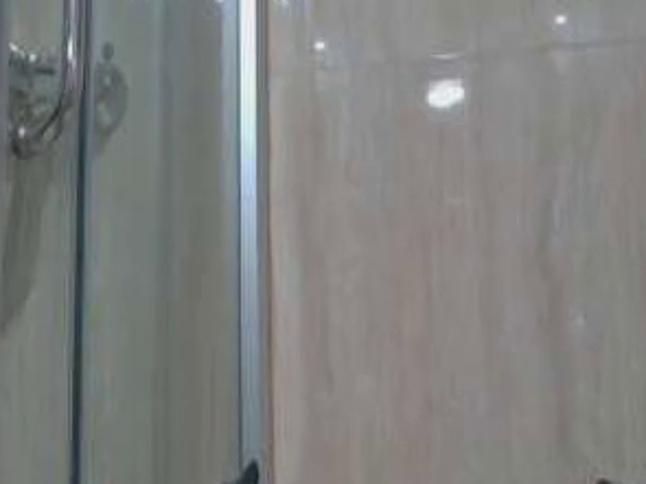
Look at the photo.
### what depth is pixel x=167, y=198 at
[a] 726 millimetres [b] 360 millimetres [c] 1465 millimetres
[a]

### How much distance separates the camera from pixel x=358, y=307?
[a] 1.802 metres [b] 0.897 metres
[b]

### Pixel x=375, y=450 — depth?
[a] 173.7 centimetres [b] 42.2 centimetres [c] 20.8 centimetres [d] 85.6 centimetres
[d]

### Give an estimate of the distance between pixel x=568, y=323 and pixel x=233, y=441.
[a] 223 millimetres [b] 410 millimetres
[b]

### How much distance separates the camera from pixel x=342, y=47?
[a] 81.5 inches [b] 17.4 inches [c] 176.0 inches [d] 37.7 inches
[d]

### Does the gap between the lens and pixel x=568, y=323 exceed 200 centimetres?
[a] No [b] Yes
[a]

